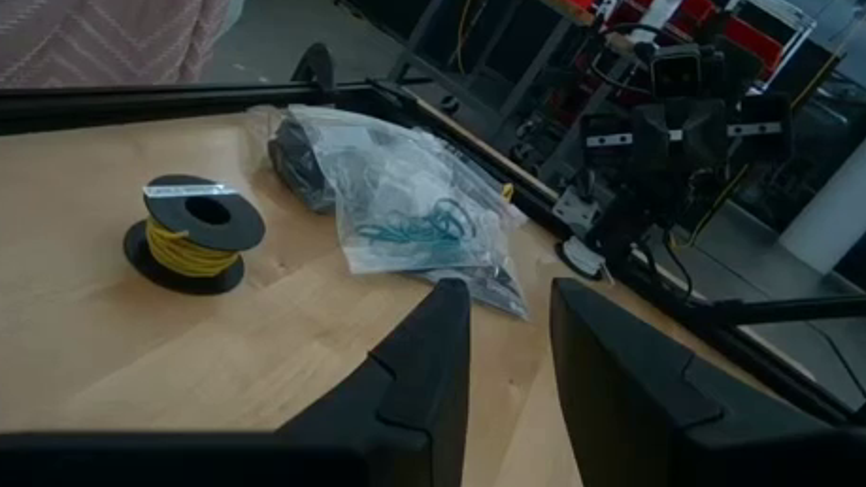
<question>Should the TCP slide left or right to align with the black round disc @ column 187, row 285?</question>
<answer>Left.</answer>
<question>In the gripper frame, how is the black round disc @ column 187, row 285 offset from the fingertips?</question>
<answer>Left: 15.7 cm, down: 10.0 cm and forward: 19.5 cm.</answer>
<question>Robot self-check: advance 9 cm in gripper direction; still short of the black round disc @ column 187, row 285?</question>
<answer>Yes.</answer>
